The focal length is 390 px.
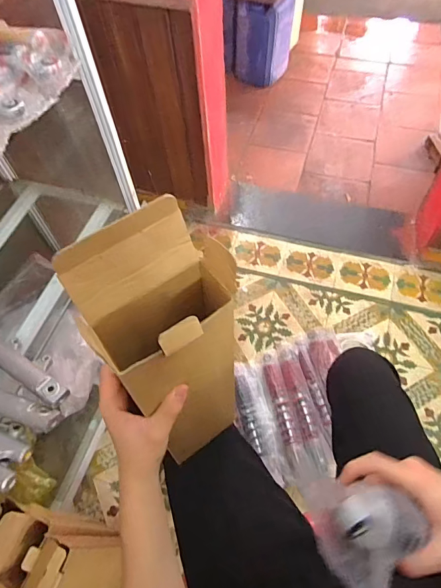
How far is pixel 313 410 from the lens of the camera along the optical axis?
1.125 meters

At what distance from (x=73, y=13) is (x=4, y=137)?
0.240 meters

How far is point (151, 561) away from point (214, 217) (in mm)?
1278

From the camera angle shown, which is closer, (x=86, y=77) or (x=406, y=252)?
(x=86, y=77)

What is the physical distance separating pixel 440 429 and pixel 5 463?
1112mm

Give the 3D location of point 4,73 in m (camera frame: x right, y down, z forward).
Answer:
(-0.336, -0.343, 0.607)

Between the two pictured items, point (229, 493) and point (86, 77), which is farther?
point (86, 77)

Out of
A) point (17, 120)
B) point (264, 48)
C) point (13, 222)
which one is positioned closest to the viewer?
point (17, 120)

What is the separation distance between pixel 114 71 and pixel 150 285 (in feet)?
3.494

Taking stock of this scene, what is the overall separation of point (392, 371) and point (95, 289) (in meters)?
0.599

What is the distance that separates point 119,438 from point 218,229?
121.0cm

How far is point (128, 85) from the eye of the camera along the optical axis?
1.171 metres

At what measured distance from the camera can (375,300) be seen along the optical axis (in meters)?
1.363

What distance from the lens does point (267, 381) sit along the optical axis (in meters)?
1.182

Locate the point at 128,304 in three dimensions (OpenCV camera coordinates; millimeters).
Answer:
(-79, 9, 335)

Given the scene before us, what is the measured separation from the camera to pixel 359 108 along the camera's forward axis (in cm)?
202.7

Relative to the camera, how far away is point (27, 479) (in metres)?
0.946

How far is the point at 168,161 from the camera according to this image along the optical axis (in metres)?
1.364

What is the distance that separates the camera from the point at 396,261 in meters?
1.416

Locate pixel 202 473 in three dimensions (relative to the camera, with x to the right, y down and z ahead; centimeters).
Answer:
(-3.0, 29.3, 63.6)

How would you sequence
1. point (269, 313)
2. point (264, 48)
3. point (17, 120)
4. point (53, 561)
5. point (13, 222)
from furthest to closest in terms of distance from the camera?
point (264, 48)
point (269, 313)
point (13, 222)
point (53, 561)
point (17, 120)

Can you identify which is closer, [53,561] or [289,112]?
[53,561]

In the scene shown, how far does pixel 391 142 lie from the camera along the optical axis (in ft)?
6.133
